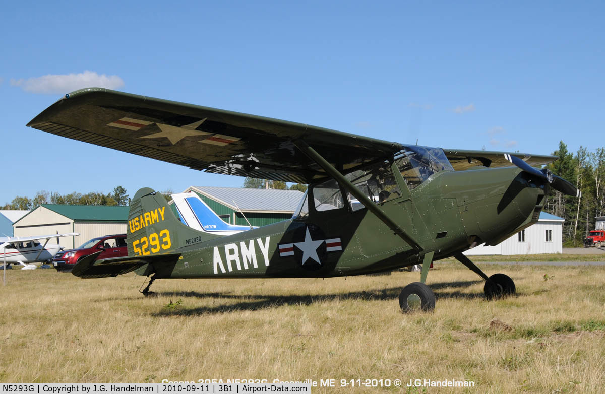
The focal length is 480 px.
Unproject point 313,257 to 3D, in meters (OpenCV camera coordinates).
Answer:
(0.21, 1.10, 8.83)

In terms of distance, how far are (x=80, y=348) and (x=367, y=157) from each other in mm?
5143

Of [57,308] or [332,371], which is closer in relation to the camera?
[332,371]

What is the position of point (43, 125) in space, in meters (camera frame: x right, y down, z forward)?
(-3.18, -0.87, 5.93)

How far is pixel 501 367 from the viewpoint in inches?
174

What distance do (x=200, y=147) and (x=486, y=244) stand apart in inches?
190

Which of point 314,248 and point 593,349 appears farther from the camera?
point 314,248

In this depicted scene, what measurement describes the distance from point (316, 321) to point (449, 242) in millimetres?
2415

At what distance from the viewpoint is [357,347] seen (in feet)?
17.4

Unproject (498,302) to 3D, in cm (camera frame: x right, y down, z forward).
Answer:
(333, 179, 820)

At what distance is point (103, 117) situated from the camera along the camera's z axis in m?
6.27

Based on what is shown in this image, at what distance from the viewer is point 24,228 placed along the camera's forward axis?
54.8m

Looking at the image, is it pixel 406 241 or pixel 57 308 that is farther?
pixel 57 308

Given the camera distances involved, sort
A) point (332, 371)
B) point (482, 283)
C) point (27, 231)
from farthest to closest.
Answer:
point (27, 231), point (482, 283), point (332, 371)

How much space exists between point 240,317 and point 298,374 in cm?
374

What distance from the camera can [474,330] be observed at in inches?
240

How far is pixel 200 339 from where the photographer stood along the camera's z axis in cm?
617

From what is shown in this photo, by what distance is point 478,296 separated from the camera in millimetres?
9539

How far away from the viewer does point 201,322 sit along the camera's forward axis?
298 inches

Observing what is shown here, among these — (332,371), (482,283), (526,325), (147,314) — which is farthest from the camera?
(482,283)

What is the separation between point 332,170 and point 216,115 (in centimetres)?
203

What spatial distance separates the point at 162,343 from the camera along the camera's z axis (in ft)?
19.6

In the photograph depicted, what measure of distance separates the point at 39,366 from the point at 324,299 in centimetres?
602
